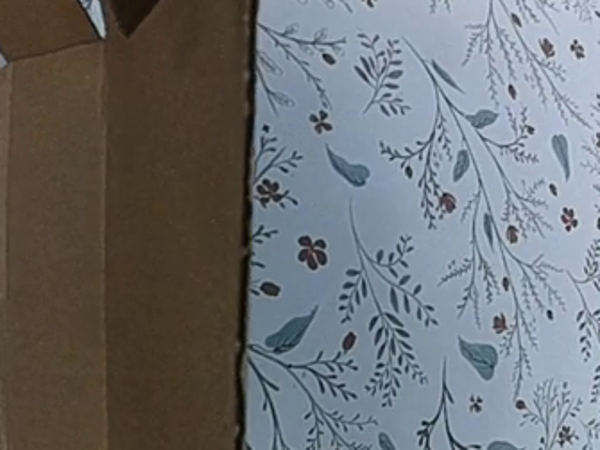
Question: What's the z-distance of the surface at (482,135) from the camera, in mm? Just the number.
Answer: 366

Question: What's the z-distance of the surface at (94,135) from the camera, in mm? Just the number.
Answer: 210

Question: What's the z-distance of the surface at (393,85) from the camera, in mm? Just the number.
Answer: 342

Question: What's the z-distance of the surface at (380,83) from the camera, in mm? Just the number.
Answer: 338

